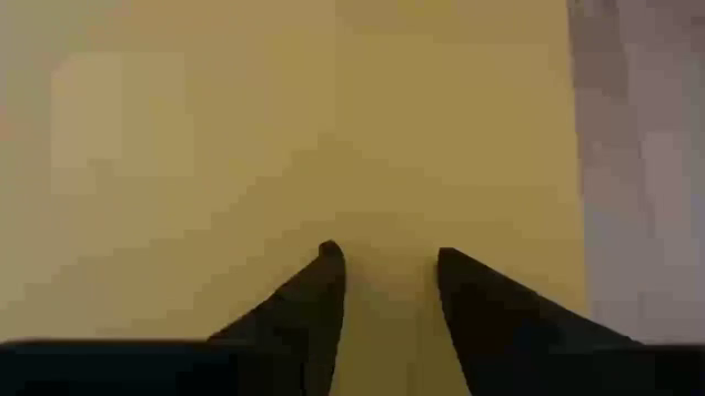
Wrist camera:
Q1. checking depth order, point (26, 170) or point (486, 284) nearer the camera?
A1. Point (486, 284)

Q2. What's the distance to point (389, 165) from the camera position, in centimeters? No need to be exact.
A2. Around 11cm

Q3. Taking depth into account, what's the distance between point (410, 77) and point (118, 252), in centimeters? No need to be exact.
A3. Around 11cm

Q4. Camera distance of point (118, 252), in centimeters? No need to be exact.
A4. Around 10cm

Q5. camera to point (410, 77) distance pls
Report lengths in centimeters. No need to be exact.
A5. Around 12cm

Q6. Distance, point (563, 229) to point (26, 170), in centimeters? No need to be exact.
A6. Around 17cm

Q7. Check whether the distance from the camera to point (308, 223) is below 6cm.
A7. No

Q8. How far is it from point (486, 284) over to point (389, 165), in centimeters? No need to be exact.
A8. Around 5cm

